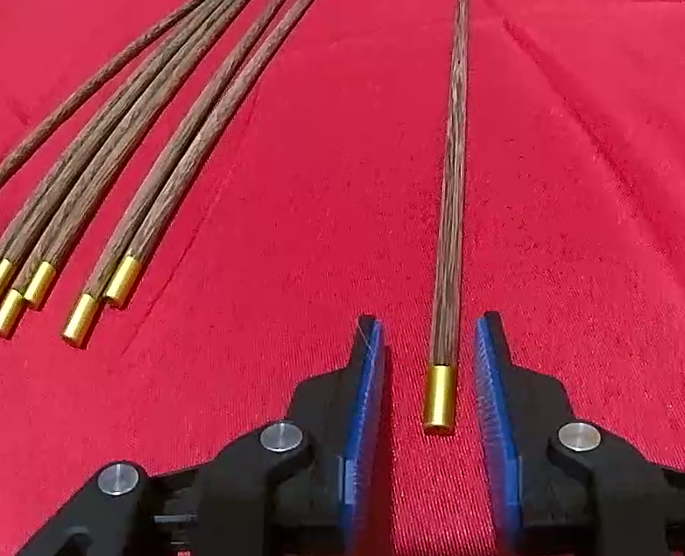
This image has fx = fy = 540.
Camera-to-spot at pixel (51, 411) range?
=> 13.9 centimeters
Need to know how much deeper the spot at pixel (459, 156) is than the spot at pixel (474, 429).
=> 5.2 centimeters
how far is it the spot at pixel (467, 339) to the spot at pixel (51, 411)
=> 12.0 centimeters
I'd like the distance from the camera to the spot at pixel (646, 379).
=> 11.7 centimeters
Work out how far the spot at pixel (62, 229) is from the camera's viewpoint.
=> 17.6 centimeters
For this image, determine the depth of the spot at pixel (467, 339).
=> 13.4 centimeters
